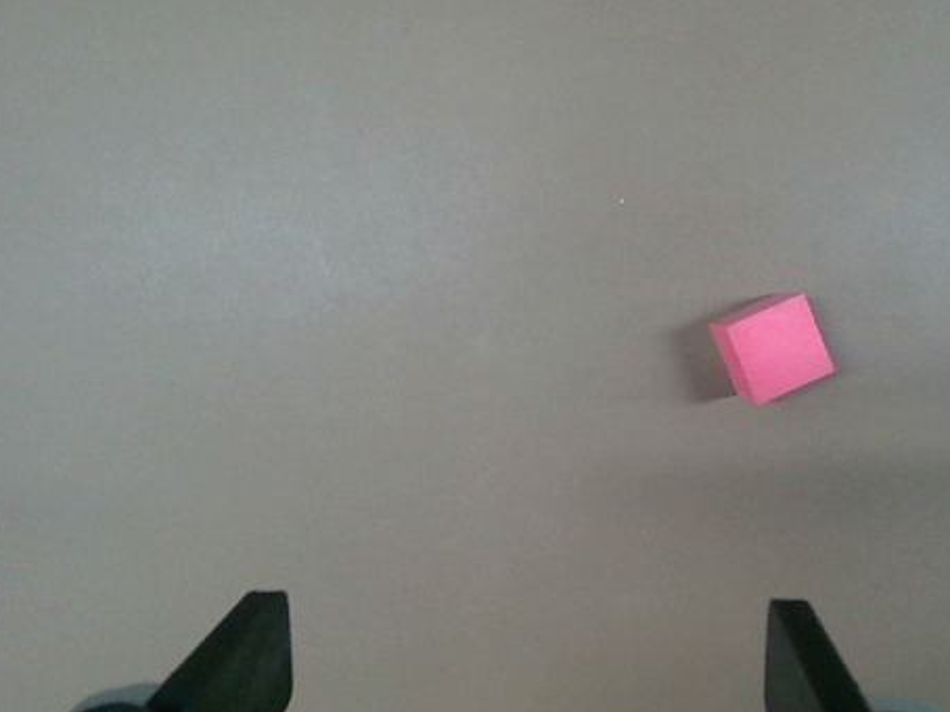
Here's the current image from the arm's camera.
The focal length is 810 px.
(1) Which side would I find the pink cube seen at column 773, row 346 on relative to my fingers, left or right?
[a] left
[b] right
Solution: b
(2) What is the remaining forward travel for the fingers to reach the pink cube seen at column 773, row 346?
[a] 398 mm
[b] 585 mm
Solution: a
